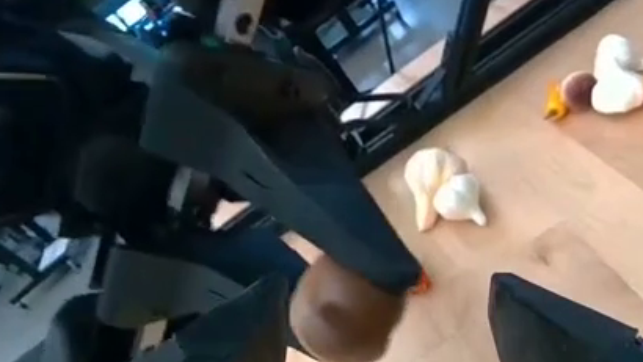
Could you check if pixel (447, 76) is closer to the camera than 50 inches? Answer yes or no. Yes
Identify the one closer to the camera: pixel (601, 325) or pixel (57, 278). Pixel (601, 325)
Pixel (57, 278) from pixel (358, 246), distance? 167.7 inches
Who's closer to the camera, pixel (358, 246) or pixel (609, 240)? Pixel (358, 246)
How far apart are pixel (501, 96) and pixel (267, 74) in real space, point to point? 14.7 inches
what's the real distance pixel (609, 240) to pixel (447, 76) 9.7 inches
Which is nearer in depth, pixel (501, 96) or pixel (267, 74)? Pixel (267, 74)
